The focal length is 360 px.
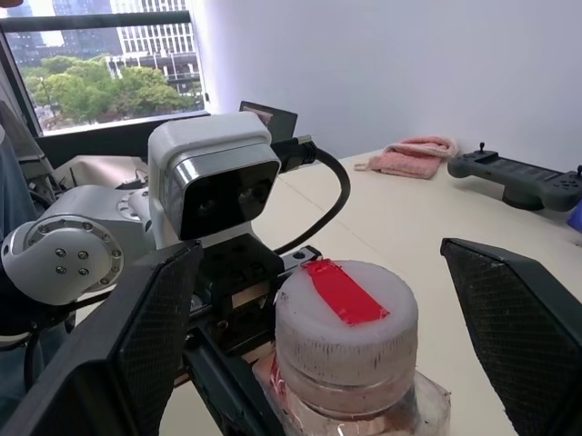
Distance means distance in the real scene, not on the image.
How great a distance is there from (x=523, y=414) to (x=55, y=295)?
25.7 cm

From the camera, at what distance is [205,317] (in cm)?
14.4

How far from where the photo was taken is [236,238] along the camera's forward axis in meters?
0.17

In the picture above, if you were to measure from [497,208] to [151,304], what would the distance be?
2.133 ft

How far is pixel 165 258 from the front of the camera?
0.268ft

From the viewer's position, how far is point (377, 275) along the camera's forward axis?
0.10 meters

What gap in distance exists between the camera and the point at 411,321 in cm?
9.0

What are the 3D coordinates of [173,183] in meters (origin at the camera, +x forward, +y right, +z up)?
(0.131, -0.041, 0.014)

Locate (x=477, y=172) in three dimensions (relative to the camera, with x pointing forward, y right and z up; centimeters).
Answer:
(62.5, 33.7, 8.5)

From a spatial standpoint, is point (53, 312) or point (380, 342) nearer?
point (380, 342)

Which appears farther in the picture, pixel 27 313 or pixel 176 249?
pixel 27 313

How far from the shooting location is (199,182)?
4.96 inches

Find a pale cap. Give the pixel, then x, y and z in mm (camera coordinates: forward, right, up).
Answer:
(346, 322), at (88, 15, -25)

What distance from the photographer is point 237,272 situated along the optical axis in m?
0.16

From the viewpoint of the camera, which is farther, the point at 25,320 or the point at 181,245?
the point at 25,320

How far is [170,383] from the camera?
75 mm

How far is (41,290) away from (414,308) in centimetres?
23.5

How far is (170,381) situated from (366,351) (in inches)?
1.74
